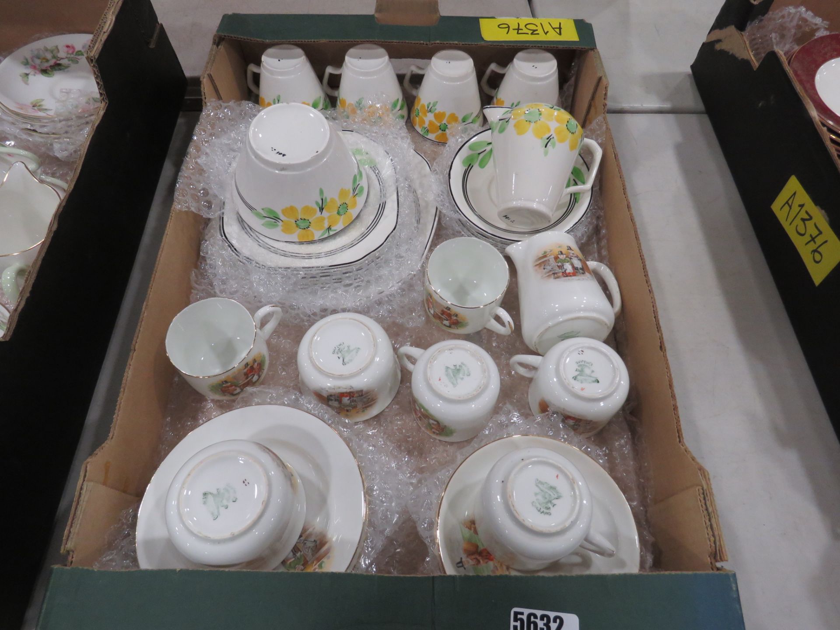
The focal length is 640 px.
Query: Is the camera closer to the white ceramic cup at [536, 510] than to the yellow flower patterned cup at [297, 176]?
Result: yes
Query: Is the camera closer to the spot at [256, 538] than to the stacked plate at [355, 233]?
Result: yes
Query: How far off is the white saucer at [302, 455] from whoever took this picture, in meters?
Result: approx. 0.435 meters
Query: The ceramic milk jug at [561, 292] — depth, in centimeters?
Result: approx. 47.7 centimeters
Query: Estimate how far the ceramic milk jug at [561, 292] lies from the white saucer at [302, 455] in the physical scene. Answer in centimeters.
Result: approx. 22.1 centimeters
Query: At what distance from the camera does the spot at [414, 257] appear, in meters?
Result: approx. 0.526 meters
